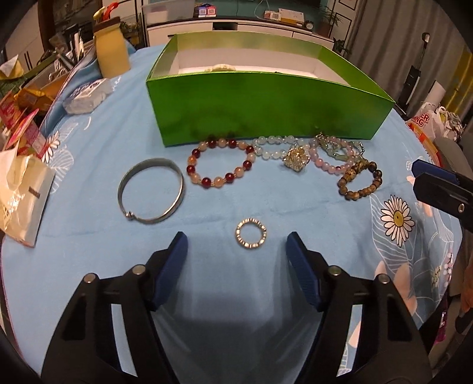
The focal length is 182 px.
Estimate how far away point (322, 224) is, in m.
0.136
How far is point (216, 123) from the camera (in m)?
0.155
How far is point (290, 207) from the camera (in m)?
0.143
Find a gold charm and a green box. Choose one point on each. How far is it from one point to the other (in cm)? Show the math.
Gold charm: at (296, 158), depth ≈ 15.6 cm
Green box: at (266, 103), depth ≈ 14.4 cm
Offset in the image plane ≈ 5.4 cm
Depth offset = 15.6 − 14.4 = 1.2 cm
Total distance = √(offset in the image plane² + depth offset²) = √(5.4² + 1.2²) = 5.5 cm
